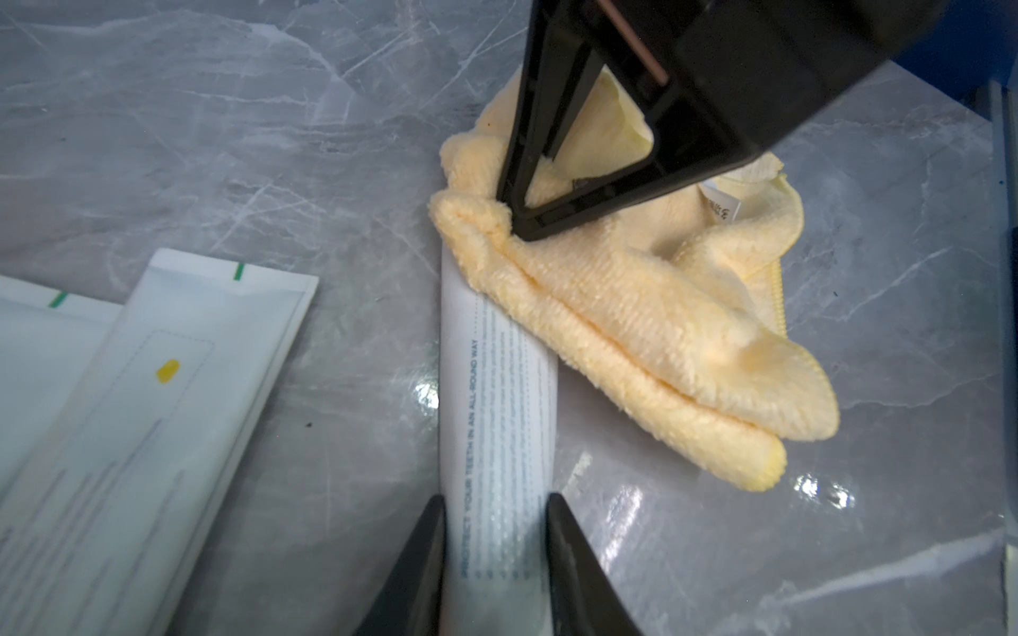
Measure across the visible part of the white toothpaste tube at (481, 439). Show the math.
Physical size: about 3.3 cm
Edge pixels: (439, 439), (555, 441)
Size in the image = sqrt((555 - 439)^2 + (441 - 439)^2) = 116 px
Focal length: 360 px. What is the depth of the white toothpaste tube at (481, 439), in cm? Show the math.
Distance from the camera = focal length * physical size / size in the image = 360 * 3.3 / 116 = 10.2 cm
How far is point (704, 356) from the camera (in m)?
0.097
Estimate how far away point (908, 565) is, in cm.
12.3
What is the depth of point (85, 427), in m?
0.092
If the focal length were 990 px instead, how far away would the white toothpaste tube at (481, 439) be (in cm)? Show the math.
Distance from the camera = focal length * physical size / size in the image = 990 * 3.3 / 116 = 28.2 cm
